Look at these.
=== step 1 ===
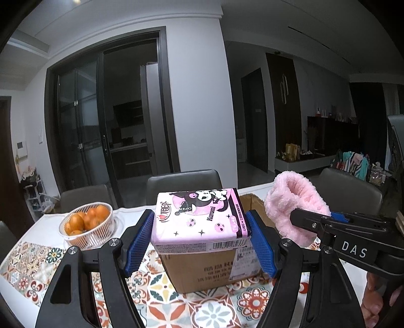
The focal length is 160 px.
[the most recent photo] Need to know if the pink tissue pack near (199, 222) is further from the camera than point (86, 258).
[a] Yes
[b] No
a
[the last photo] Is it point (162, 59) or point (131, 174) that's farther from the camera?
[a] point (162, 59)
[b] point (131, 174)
b
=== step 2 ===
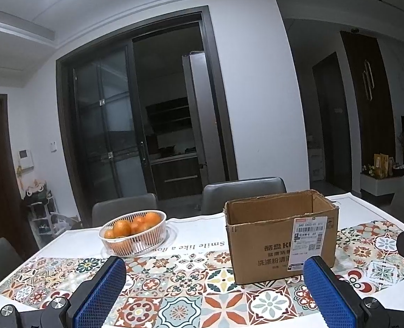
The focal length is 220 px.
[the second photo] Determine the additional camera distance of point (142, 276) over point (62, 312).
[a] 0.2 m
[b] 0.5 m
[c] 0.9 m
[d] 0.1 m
b
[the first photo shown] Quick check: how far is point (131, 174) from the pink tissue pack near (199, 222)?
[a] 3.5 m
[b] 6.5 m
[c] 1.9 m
a
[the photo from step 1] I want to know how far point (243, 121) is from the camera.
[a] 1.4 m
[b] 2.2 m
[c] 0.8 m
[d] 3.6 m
d
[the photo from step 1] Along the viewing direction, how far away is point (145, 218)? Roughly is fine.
0.1 m
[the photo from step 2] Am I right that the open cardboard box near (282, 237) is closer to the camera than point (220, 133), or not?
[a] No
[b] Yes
b
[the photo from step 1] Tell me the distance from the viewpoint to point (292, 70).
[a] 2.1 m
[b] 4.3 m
a
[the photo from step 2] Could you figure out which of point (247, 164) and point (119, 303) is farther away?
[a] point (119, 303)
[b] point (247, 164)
b
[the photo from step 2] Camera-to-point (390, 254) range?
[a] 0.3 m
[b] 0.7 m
a
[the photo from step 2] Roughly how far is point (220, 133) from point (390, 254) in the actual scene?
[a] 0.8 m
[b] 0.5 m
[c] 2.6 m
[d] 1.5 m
d
